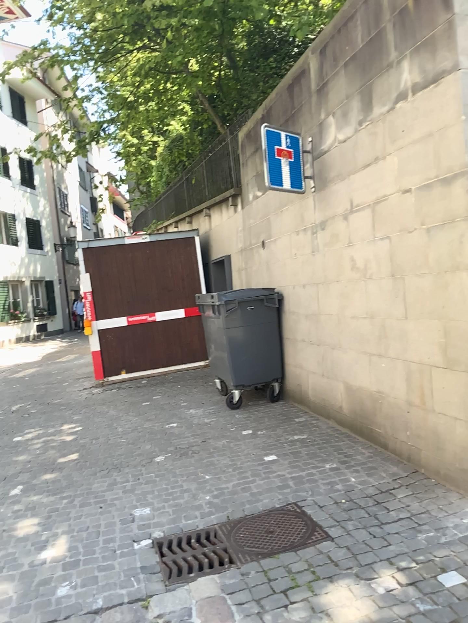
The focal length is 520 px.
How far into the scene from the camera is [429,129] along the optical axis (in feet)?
10.4

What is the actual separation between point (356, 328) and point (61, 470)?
2.71 meters

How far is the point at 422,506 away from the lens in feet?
9.91

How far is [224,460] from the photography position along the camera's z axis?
4.18m

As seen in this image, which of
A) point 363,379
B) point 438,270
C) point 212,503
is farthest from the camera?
point 363,379

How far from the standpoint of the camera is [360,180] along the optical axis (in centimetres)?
400

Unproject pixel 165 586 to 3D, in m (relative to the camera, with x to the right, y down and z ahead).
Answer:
(-0.34, 1.35, 2.53)

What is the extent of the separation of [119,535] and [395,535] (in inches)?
62.4

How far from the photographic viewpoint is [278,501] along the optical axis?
332 centimetres

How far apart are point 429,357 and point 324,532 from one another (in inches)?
50.4

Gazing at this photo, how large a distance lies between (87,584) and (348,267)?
296cm

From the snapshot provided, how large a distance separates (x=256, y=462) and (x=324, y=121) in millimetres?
2978

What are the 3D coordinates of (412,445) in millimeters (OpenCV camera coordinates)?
(1214, 932, 3564)

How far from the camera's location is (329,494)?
3328 millimetres

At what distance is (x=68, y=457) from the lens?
4.58 metres

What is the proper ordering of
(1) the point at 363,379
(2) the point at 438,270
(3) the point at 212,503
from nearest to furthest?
(2) the point at 438,270
(3) the point at 212,503
(1) the point at 363,379

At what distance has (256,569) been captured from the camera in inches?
102

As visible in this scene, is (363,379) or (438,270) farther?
(363,379)

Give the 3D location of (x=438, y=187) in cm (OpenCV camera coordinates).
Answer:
(123, -74, 312)

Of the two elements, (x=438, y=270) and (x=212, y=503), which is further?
(x=212, y=503)

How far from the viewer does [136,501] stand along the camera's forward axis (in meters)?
3.57

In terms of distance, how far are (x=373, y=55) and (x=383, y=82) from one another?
27 cm
